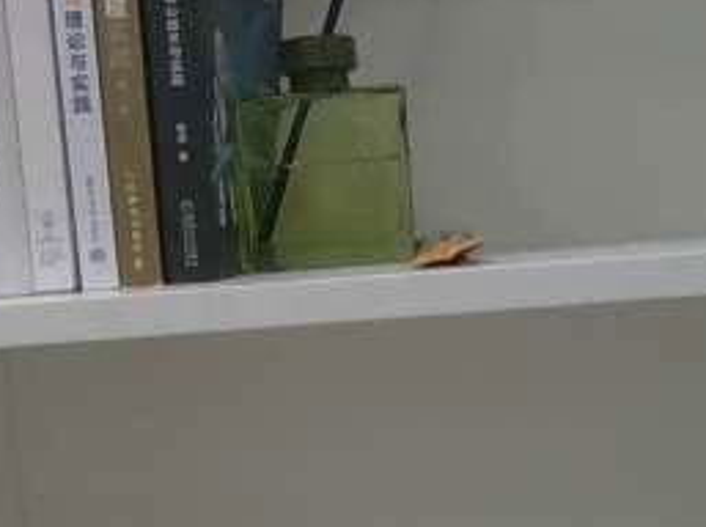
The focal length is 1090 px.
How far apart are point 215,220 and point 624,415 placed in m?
0.322

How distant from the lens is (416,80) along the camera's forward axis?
2.207 ft

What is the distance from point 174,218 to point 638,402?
34.2cm

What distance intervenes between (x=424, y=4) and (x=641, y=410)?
0.287m

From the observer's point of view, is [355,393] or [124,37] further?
[355,393]

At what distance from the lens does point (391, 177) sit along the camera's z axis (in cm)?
54.9

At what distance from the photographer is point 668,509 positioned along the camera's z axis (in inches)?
27.04

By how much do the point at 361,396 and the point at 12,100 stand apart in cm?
29.4

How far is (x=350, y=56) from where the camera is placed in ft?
1.821

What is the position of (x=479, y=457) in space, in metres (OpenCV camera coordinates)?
(0.079, 0.123, 0.684)

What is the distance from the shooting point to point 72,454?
26.77 inches

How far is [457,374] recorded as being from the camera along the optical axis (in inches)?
26.83

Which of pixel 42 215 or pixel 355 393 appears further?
pixel 355 393

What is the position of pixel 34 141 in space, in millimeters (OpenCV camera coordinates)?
(-145, -55, 488)

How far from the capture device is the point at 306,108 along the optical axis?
0.550 metres

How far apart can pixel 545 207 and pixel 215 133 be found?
25.4cm

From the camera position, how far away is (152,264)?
0.489 metres

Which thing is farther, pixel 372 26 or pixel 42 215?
pixel 372 26

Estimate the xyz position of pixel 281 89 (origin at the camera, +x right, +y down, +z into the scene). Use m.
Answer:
(-0.044, -0.105, 0.661)

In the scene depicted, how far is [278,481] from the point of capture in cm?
68.3

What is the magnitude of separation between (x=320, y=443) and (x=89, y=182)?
0.264 metres
